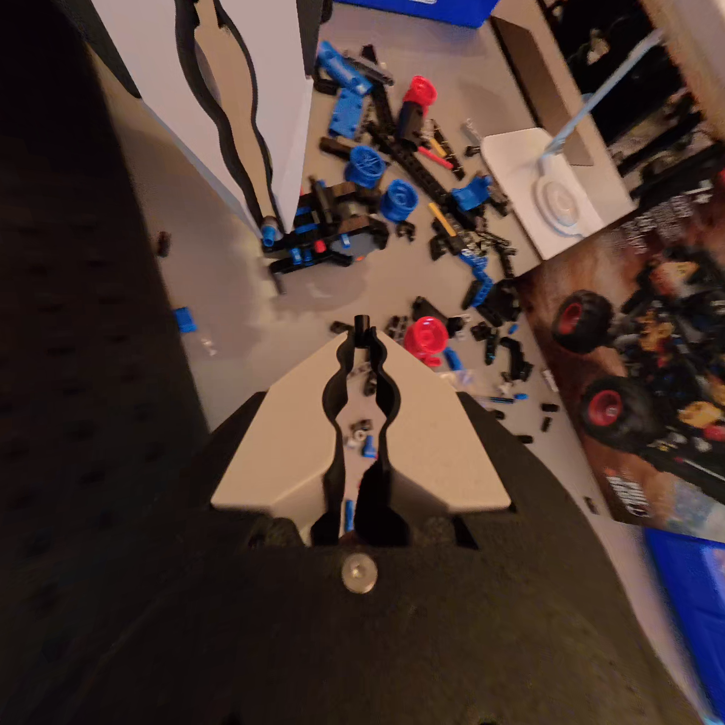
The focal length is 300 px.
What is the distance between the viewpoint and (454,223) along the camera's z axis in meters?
0.304

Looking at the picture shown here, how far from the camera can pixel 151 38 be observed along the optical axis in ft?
0.328

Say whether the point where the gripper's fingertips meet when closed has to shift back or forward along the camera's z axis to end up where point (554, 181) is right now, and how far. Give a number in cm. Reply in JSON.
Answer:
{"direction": "forward", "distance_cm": 23.9}

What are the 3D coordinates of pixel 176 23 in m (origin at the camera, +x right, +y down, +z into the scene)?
(-0.061, -0.111, 0.100)

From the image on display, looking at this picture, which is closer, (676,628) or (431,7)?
(676,628)

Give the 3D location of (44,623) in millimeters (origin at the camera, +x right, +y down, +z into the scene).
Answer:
(-131, 108, 125)

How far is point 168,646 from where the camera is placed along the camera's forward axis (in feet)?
0.137

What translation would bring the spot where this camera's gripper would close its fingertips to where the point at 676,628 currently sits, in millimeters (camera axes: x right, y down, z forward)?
(310, 277, 148)

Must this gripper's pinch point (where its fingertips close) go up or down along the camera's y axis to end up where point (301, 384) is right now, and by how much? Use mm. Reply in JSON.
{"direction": "down", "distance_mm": 22}

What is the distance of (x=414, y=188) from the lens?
0.304 m

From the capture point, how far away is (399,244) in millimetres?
278

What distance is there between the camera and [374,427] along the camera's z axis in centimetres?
22.6

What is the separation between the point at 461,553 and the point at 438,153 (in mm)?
383

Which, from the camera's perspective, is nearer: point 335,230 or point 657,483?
point 335,230

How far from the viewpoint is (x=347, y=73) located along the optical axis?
288mm

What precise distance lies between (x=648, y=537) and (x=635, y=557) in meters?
0.027

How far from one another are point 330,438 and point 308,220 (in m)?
0.157

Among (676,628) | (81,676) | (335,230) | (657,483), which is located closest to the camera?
(81,676)

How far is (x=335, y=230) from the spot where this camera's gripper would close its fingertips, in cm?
7.8

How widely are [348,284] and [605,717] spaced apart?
239 millimetres

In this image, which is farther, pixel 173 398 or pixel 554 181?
pixel 554 181

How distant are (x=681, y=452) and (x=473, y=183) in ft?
0.987

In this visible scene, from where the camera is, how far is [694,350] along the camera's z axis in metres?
0.219

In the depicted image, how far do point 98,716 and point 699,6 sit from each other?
0.456m

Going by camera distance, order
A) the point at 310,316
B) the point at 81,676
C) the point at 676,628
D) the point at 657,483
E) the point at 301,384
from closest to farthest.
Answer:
1. the point at 81,676
2. the point at 301,384
3. the point at 310,316
4. the point at 657,483
5. the point at 676,628

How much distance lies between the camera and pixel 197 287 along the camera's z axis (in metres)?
0.199

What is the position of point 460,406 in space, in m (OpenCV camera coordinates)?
(0.029, 0.013, 0.090)
